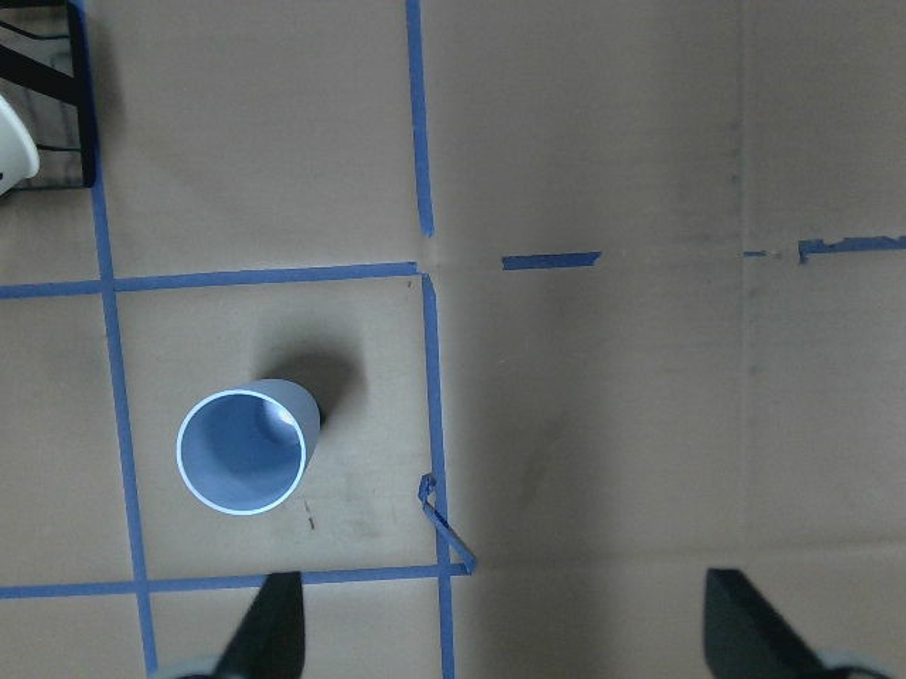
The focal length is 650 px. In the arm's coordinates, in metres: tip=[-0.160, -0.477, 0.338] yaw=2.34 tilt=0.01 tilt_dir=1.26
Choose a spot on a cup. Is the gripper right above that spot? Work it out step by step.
Cup: at (247, 439)
Spot straight below the gripper: (470, 365)
Offset right in the picture ≈ -0.167 m
Offset up in the picture ≈ -0.051 m
Picture right, in the arm's axes = (cos(yaw), sin(yaw)) = (cos(2.34), sin(2.34)) = (-0.696, 0.718)
Picture up, in the arm's axes = (-sin(yaw), cos(yaw)) = (-0.718, -0.696)
Move = offset right × picture right + offset up × picture up = -0.167 × (-0.696, 0.718) + (-0.051) × (-0.718, -0.696) = (0.153, -0.084) m
New position = tip + move = (-0.160, -0.477) + (0.153, -0.084) = (-0.007, -0.561) m
Distance to move = √(0.153² + (-0.084)²) = 0.175 m
Lined up (within 0.02 m)? 0.175 ≥ 0.02, so no
